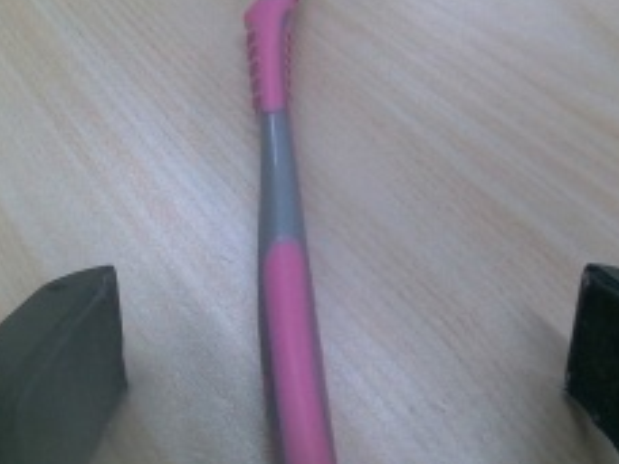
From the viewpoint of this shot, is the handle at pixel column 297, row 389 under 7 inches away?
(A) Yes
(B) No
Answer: A
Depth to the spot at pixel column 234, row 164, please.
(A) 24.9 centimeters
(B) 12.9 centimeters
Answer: B
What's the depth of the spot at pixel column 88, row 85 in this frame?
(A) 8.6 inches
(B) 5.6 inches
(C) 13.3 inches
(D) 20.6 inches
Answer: B
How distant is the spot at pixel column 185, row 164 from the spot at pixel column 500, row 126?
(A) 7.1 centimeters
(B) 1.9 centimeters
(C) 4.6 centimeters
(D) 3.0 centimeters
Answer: A
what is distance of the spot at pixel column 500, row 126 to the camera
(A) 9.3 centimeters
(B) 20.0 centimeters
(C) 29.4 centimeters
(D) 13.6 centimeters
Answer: D
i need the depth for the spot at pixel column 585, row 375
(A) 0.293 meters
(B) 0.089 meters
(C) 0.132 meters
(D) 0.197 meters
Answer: B
